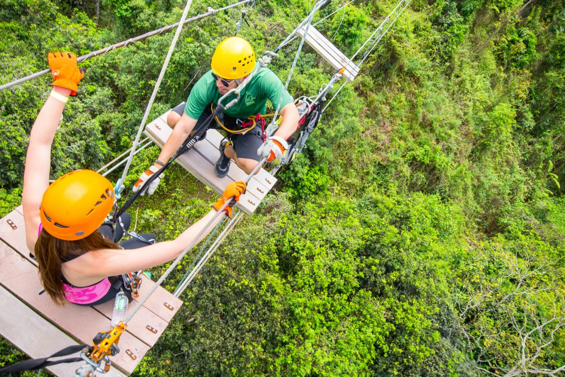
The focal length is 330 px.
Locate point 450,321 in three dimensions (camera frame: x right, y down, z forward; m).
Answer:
(3.49, 2.75, 6.87)

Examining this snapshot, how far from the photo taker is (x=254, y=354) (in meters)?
4.73

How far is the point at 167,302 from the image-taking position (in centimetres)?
268

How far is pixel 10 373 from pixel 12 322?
2354mm

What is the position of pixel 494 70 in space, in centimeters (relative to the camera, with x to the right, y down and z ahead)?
(848, -470, 1324)

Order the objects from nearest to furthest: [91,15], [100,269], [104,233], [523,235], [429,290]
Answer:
[100,269]
[104,233]
[429,290]
[91,15]
[523,235]

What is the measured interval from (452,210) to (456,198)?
142 cm

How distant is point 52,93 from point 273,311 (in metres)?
4.23

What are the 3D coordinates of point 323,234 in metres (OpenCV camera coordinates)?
(0.75, 0.84, 6.00)

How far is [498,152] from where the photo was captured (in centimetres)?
1259

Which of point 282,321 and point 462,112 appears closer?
point 282,321

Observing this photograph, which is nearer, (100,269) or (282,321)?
(100,269)

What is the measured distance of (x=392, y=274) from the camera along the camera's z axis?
5996 millimetres

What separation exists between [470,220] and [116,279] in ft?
37.9

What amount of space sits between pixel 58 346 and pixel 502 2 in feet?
55.3

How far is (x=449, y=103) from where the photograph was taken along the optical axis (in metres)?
11.2

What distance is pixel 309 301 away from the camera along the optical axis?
17.2 feet

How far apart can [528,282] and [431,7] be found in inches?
362

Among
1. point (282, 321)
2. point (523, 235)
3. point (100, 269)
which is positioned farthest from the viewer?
point (523, 235)

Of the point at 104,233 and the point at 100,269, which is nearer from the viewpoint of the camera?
the point at 100,269

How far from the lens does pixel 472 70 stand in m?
12.3

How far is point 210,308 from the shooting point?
15.8 feet

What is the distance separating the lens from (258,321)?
4.96 m
